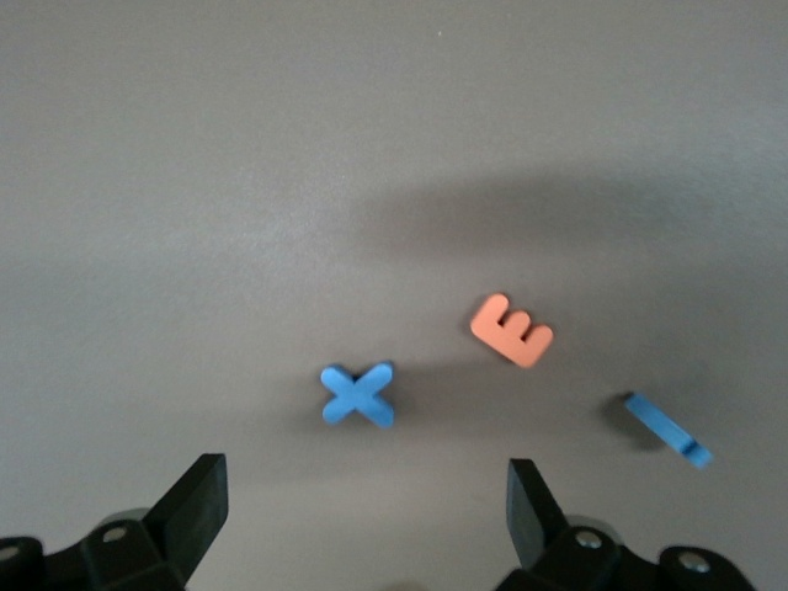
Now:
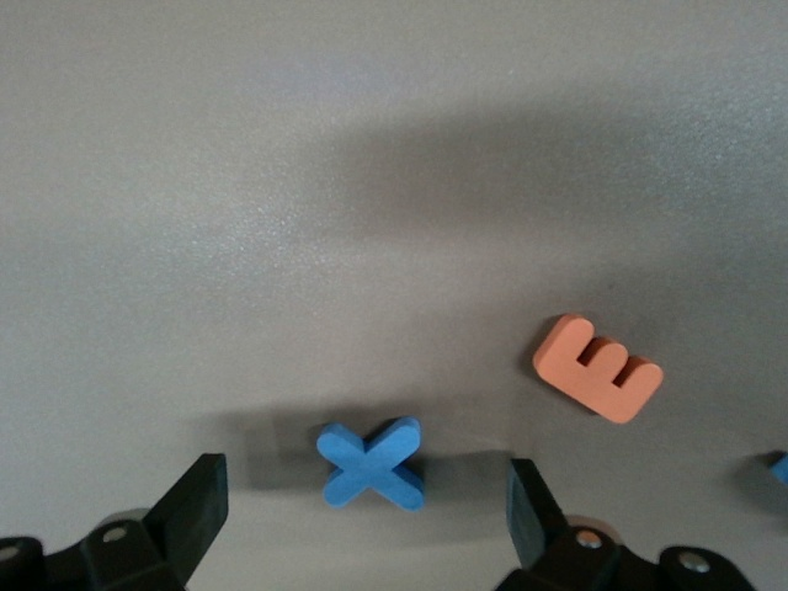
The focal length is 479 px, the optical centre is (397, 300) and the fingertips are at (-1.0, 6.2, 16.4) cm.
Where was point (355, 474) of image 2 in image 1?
[346, 399]
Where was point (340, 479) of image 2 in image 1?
[335, 403]
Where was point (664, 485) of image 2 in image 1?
[555, 413]
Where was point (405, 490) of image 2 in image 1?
[380, 410]
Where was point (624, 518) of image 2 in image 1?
[528, 439]
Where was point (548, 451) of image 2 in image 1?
[477, 385]
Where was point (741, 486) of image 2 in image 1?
[607, 415]
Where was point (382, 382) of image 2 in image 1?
[367, 338]
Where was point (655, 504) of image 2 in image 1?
[549, 427]
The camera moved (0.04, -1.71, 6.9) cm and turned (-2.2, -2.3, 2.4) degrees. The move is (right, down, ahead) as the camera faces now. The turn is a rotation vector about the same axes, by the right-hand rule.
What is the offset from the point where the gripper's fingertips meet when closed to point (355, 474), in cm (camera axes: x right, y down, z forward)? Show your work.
Match in image 1: (346, 399)
Lens distortion: small
Corrected for the turn = (346, 399) rotated by (2.2, 2.3, -2.4) degrees = (369, 381)
Disparity in y = 381 - 474 = -93 px
Pixels from centre = 381 - 300 = 81 px
Depth = (focal length * move down - pixels from centre * move ahead) / disparity = (479 * (-1.71) - 81 * 6.9) / (-93) = (-819.09 - 558.9) / (-93) = -1377.99 / (-93) = 14.8 cm
Right of the camera = (x - centre x) * depth / focal length = (355 - 397) * 14.8 / 479 = -1.3 cm
Down from the camera = (y - centre y) * depth / focal length = (474 - 300) * 14.8 / 479 = 5.4 cm
From the fingertips = (right, down, depth) - fingertips = (-1.3, 5.4, 14.8) - (-1.0, 6.2, 16.4) = (-0.3, -0.8, -1.6) cm
Would closing now pinch that exact spot? yes
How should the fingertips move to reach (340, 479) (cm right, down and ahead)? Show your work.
Match in image 1: (335, 403)
Lens distortion: small
Corrected for the turn = (335, 403) rotated by (2.2, 2.3, -2.4) degrees = (359, 386)
Disparity in y = 386 - 479 = -93 px
Pixels from centre = 386 - 300 = 86 px
Depth = (focal length * move down - pixels from centre * move ahead) / disparity = (479 * (-1.71) - 86 * 6.9) / (-93) = (-819.09 - 593.4) / (-93) = -1412.49 / (-93) = 15.2 cm
Right of the camera = (x - centre x) * depth / focal length = (340 - 397) * 15.2 / 479 = -1.8 cm
Down from the camera = (y - centre y) * depth / focal length = (479 - 300) * 15.2 / 479 = 5.7 cm
From the fingertips = (right, down, depth) - fingertips = (-1.8, 5.7, 15.2) - (-1.0, 6.2, 16.4) = (-0.8, -0.5, -1.2) cm
Would closing now pinch that exact spot? yes
